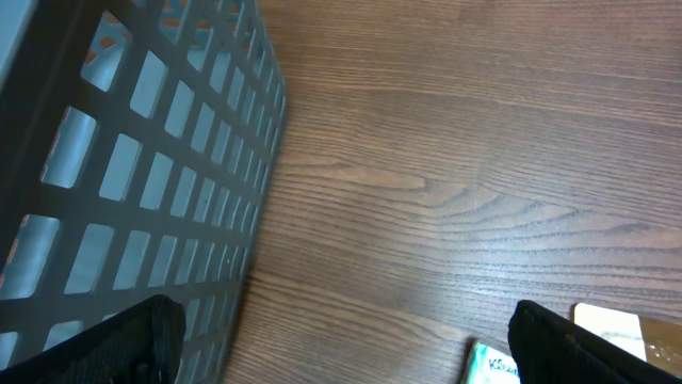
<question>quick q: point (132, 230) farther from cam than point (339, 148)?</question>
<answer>No.</answer>
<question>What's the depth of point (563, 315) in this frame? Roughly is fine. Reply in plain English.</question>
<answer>Point (563, 315) lies at roughly 28 cm from the camera.</answer>
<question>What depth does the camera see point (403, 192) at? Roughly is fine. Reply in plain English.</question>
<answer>The image puts point (403, 192) at a depth of 33 cm.</answer>
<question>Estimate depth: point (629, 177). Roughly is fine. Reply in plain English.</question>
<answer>In this image, the depth of point (629, 177) is roughly 30 cm.</answer>
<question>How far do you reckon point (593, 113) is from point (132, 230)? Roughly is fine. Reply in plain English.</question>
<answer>Straight-line distance, point (593, 113) to point (132, 230): 37 cm.</answer>
